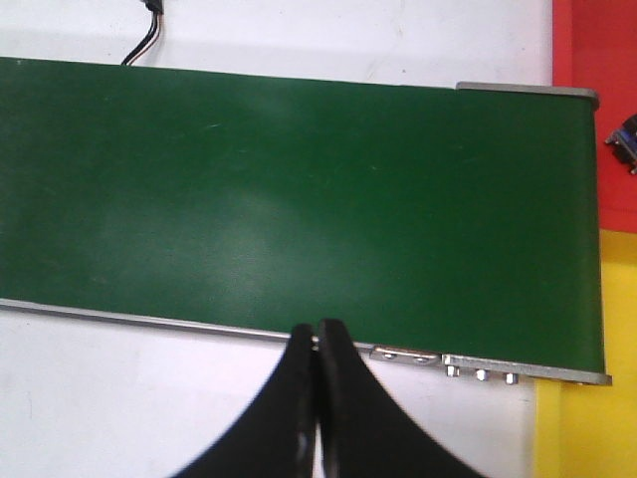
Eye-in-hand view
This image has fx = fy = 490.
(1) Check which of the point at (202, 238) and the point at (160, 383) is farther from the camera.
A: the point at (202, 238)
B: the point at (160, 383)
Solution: B
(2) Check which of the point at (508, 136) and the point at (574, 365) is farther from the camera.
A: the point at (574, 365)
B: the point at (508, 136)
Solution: B
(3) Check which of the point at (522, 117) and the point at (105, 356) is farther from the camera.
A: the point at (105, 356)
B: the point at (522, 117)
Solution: A
